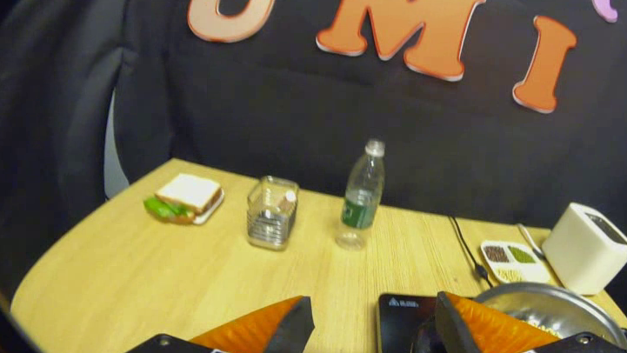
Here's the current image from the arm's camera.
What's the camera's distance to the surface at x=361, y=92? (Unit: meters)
0.657 m

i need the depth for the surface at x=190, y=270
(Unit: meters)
0.402 m

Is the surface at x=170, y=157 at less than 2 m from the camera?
Yes

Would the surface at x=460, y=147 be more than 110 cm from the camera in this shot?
No

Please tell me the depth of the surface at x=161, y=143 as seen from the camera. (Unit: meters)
0.850 m

